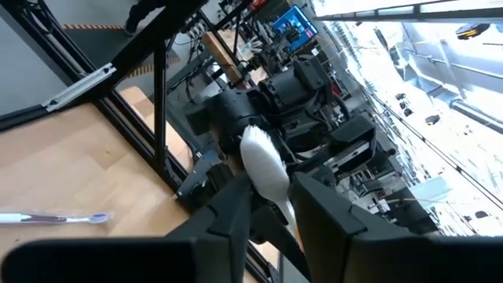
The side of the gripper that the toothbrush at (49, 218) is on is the left.
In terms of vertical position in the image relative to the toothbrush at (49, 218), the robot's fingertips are further up.
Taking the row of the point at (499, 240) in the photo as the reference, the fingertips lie above it.
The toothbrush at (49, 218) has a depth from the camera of 15.4 in.
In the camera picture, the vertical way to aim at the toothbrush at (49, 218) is down.
